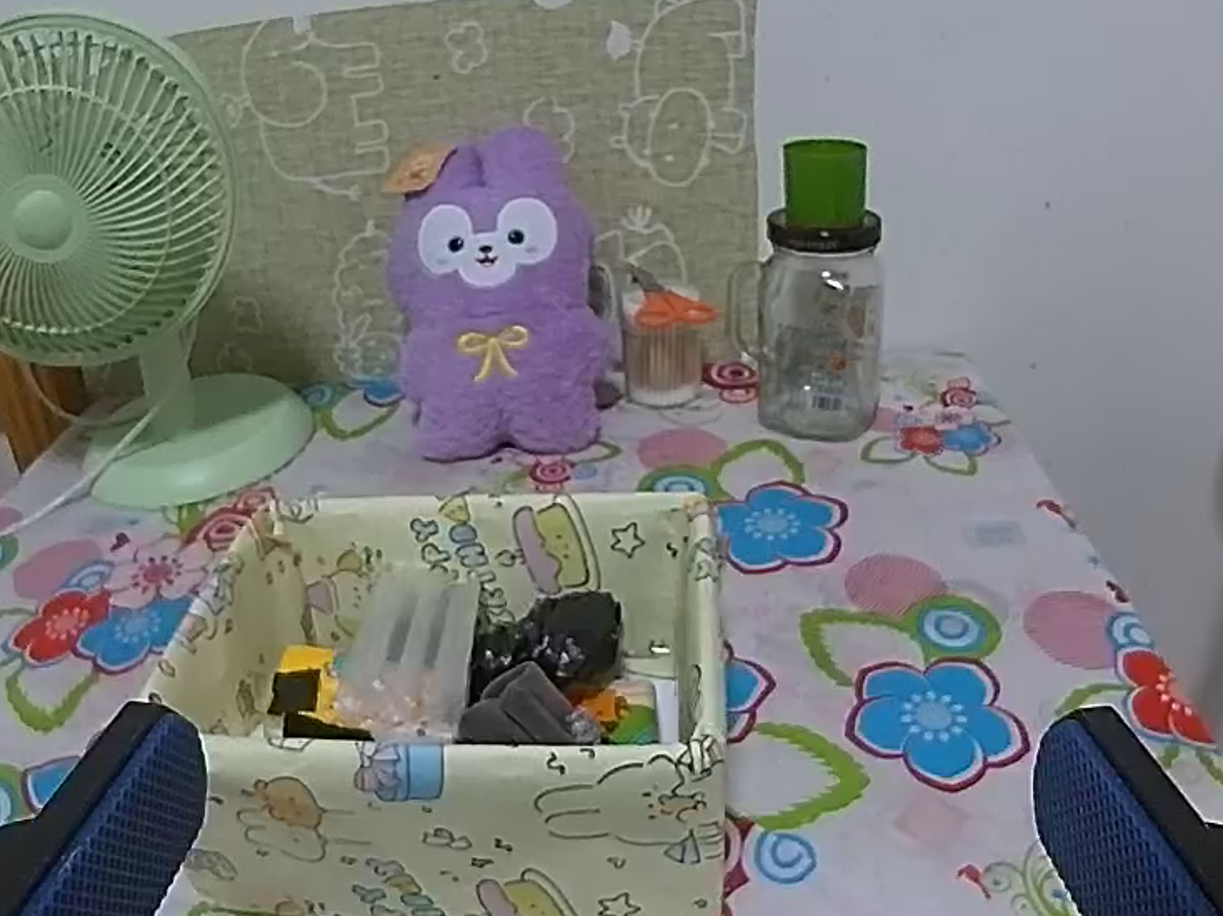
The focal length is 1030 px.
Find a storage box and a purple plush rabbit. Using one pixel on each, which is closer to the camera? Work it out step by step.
Storage box: at (417, 836), depth ≈ 30.4 cm
Purple plush rabbit: at (490, 242), depth ≈ 65.3 cm
Depths: 30.4 < 65.3
Answer: storage box
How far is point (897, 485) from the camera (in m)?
0.600
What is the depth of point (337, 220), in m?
0.738
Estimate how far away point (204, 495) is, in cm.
63.5
